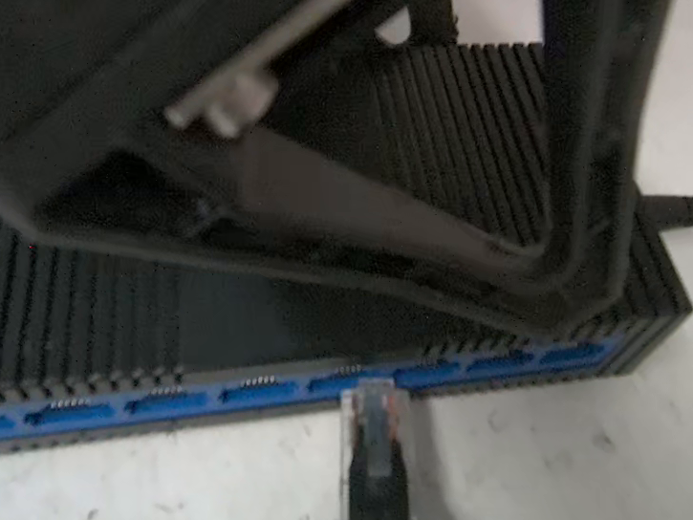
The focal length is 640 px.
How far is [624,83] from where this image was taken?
0.065 meters

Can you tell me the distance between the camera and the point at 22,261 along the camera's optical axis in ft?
0.344

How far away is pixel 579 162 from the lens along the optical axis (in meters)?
0.072

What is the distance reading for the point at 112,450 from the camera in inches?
4.63

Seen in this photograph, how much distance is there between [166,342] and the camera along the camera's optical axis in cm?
10.3

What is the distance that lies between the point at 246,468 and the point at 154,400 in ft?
0.068

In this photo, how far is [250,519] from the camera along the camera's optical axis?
0.115 meters

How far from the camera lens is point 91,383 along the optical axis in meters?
0.100

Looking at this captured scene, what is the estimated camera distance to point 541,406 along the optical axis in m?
0.131

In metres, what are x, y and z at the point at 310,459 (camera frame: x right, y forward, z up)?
(-0.006, 0.121, -0.033)

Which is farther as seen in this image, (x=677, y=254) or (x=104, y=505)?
(x=677, y=254)

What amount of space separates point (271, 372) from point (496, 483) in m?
0.049

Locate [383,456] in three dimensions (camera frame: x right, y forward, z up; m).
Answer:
(0.006, 0.102, -0.028)

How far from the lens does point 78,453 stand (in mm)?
117

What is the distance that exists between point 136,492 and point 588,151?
0.090 m

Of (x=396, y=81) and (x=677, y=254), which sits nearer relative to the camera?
(x=396, y=81)

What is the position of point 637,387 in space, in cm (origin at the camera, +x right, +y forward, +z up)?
(6.2, 13.6, -2.5)

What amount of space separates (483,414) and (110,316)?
0.234ft

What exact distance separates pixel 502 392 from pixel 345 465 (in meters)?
0.040
